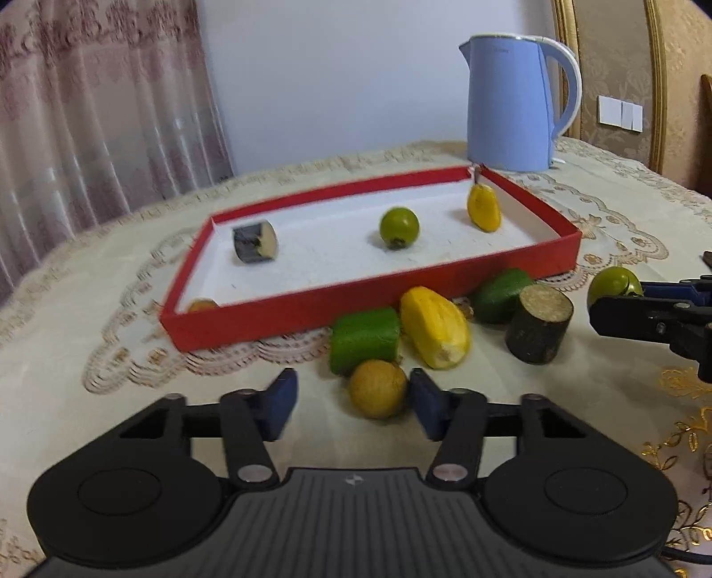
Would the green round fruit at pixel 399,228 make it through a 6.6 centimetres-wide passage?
Yep
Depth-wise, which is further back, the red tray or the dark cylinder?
red tray
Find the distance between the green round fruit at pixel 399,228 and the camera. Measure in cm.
27.1
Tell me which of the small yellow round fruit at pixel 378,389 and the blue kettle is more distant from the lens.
blue kettle
